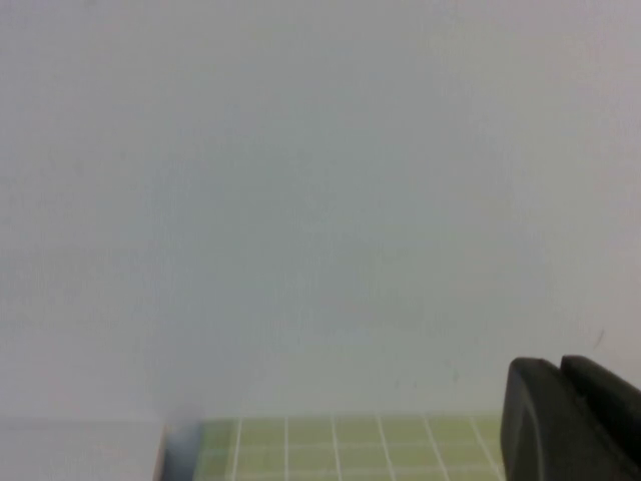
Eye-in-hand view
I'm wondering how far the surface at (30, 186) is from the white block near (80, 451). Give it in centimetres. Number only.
27.5
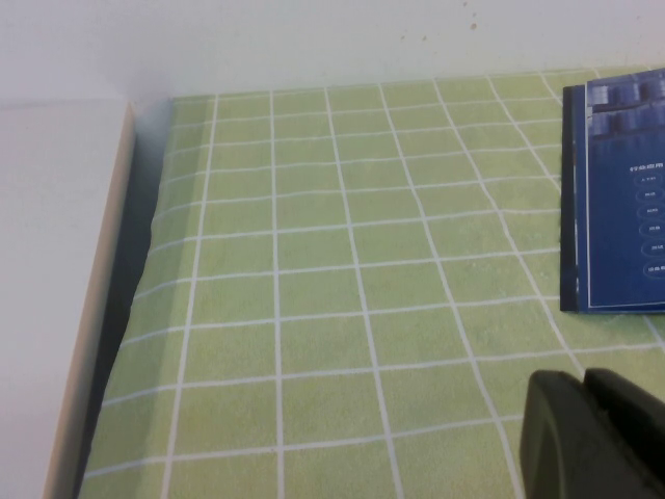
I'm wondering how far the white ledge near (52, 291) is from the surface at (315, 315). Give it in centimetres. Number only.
16.5
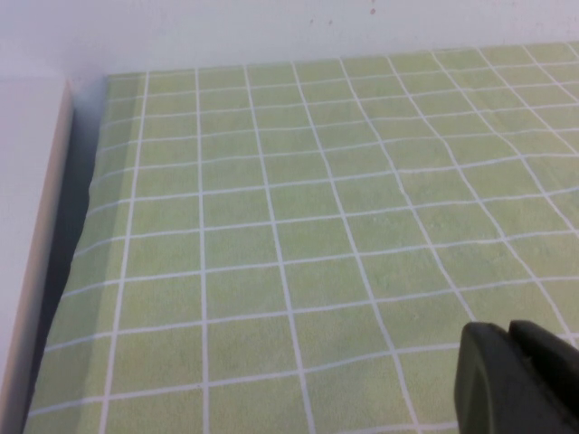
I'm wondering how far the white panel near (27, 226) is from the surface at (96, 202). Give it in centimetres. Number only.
5.1
